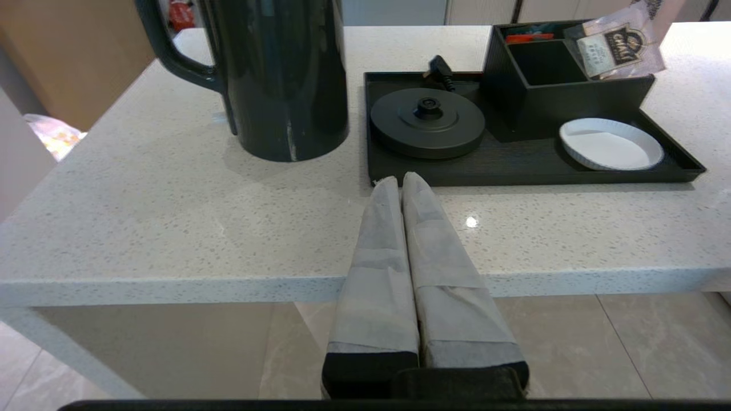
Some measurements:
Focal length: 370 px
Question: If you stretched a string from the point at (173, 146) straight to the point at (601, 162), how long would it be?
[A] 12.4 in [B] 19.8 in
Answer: B

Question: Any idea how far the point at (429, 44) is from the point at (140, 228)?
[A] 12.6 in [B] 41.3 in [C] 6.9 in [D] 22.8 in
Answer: D

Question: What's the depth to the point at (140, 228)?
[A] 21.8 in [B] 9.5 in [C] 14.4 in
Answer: C

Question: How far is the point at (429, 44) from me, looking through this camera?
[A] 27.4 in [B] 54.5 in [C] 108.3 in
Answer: A

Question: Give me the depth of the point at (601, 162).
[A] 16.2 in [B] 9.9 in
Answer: A

